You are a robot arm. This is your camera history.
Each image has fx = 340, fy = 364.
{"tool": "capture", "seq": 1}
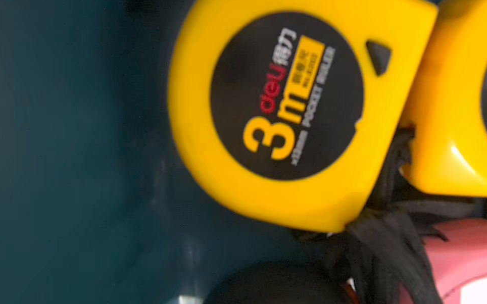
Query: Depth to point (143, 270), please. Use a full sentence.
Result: Relative to the camera, point (143, 270) sits at a depth of 4.0 inches.
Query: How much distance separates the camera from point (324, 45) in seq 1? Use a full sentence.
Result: The distance from the camera to point (324, 45) in seq 1 comes out to 2.7 inches.
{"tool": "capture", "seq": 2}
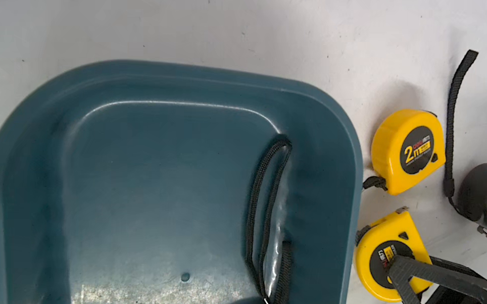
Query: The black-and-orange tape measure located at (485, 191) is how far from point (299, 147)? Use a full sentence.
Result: The black-and-orange tape measure located at (485, 191) lies at a distance from point (299, 147) of about 7.8 inches.
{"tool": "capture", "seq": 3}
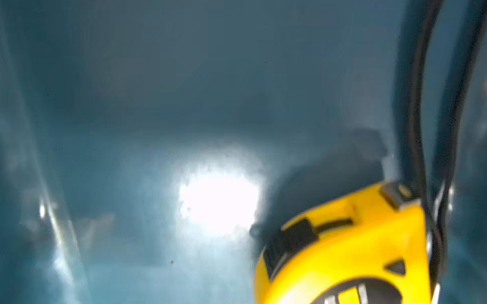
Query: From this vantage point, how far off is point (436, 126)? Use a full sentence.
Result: The estimated depth of point (436, 126) from the camera is 4.0 inches.
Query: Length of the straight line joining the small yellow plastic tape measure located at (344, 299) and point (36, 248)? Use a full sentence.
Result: The vector from the small yellow plastic tape measure located at (344, 299) to point (36, 248) has a length of 3.6 inches.
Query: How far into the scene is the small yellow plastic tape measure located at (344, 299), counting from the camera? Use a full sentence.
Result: From the viewpoint of this photo, the small yellow plastic tape measure located at (344, 299) is 3.7 inches away.
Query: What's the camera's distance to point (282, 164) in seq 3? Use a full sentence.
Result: Point (282, 164) in seq 3 appears at a camera distance of 4.0 inches.
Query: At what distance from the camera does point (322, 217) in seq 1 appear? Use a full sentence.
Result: The distance from the camera to point (322, 217) in seq 1 is 3.0 inches.
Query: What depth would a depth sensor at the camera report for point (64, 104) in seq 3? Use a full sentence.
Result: As far as I can tell, point (64, 104) in seq 3 is 3.7 inches from the camera.
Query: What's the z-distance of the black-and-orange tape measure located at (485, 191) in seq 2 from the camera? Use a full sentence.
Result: The z-distance from the camera to the black-and-orange tape measure located at (485, 191) in seq 2 is 11.4 inches.
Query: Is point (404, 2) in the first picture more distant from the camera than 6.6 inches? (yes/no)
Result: no
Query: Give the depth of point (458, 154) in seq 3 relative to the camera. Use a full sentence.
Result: The camera sees point (458, 154) in seq 3 at a depth of 4.1 inches.
